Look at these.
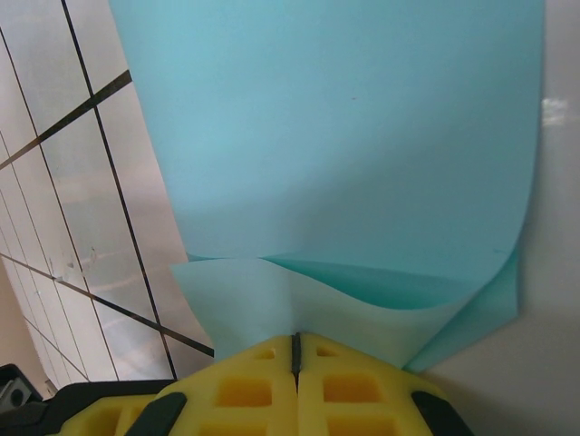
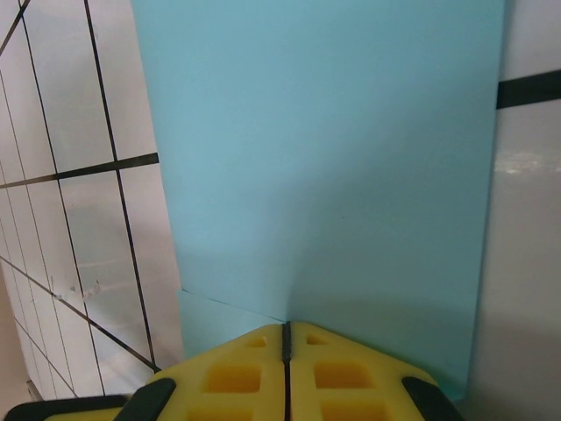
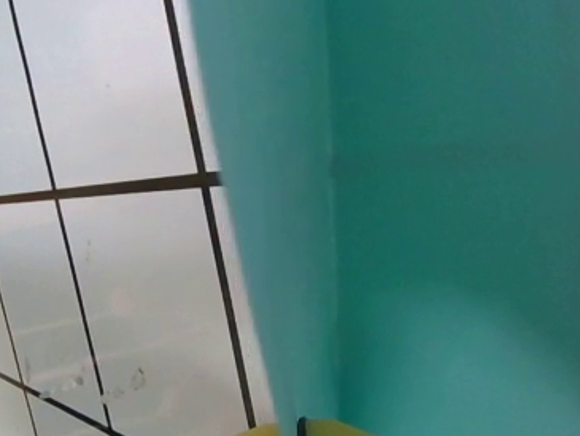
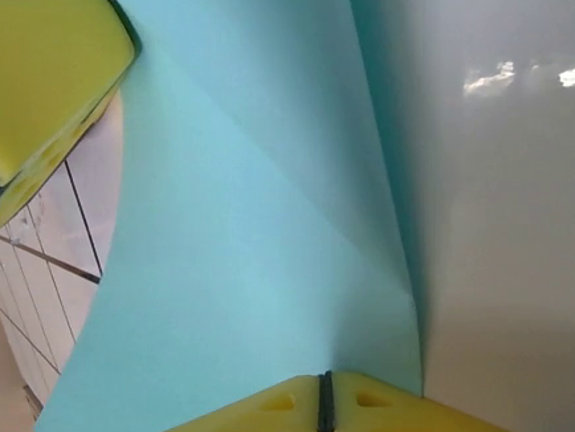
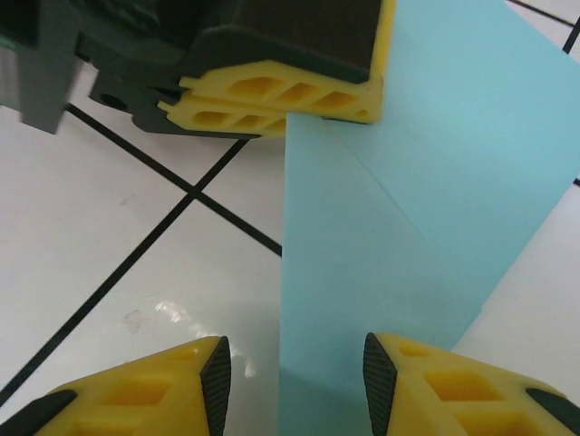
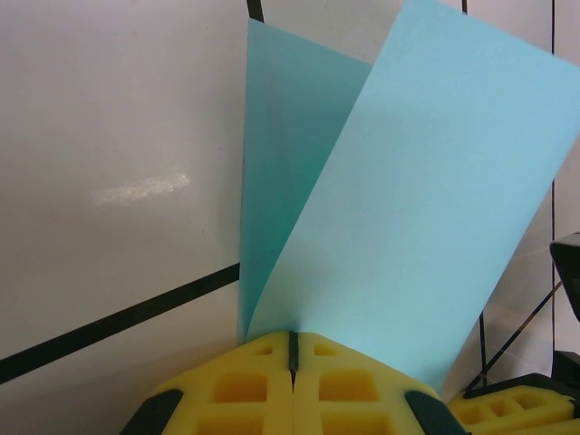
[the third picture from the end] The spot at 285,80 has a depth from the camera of 8 cm.
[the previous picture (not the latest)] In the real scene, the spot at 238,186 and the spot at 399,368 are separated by 10 cm, point to point.
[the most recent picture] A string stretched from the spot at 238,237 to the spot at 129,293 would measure 3 cm.
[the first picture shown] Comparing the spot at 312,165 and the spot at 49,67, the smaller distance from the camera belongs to the spot at 312,165.
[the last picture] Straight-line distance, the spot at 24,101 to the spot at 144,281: 4 cm.
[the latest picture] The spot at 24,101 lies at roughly 6 cm from the camera.
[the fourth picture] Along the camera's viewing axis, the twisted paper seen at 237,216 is 10 cm out.
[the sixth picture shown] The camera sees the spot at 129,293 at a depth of 7 cm.
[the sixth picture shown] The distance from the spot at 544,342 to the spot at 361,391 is 22 cm.
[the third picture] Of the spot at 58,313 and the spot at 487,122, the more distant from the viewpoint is the spot at 58,313.
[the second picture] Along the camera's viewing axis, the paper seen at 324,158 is 8 cm out.
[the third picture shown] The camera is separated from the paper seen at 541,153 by 10 cm.
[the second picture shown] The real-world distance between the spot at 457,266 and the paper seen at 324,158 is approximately 3 cm.
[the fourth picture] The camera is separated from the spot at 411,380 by 8 cm.
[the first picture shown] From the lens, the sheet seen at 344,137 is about 7 cm away.
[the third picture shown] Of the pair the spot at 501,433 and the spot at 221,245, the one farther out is the spot at 221,245.
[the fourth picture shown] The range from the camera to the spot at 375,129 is 7 cm.
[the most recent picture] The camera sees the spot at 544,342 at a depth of 23 cm.
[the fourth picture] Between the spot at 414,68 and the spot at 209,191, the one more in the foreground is the spot at 414,68.
